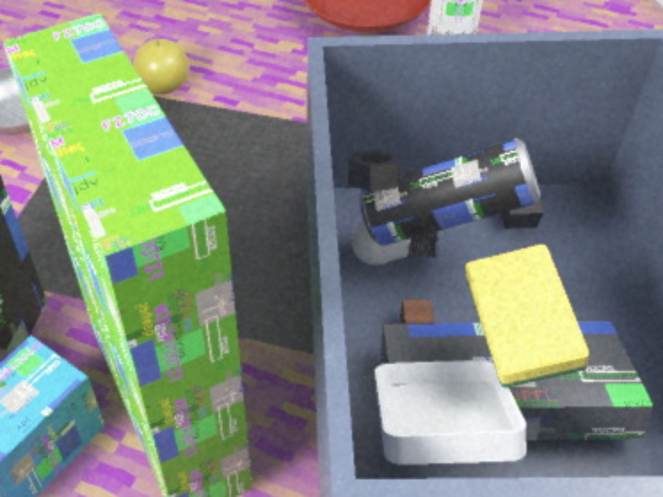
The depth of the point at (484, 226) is 77.7 cm.
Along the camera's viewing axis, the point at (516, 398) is 60.1 cm out.
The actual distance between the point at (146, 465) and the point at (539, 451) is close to 29.1 cm.
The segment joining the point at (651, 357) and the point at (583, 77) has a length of 23.8 cm.
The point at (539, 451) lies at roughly 63.2 cm from the camera.
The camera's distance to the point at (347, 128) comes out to 74.6 cm.
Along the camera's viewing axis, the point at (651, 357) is 68.9 cm out.
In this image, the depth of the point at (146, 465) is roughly 61.4 cm.
